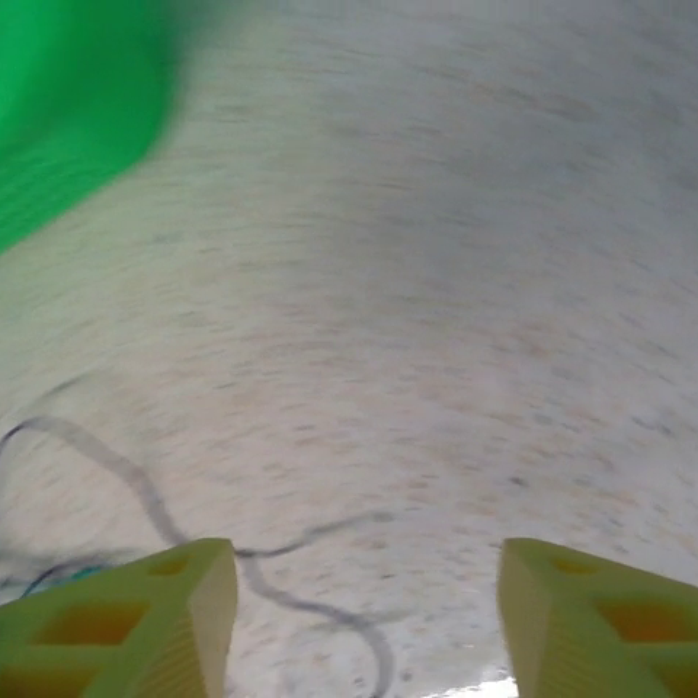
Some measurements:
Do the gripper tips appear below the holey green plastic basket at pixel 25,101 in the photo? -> yes
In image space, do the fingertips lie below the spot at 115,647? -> no
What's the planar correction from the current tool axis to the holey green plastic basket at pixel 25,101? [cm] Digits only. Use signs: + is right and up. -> -8.8, 6.7
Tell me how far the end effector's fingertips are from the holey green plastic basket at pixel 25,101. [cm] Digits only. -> 14.3
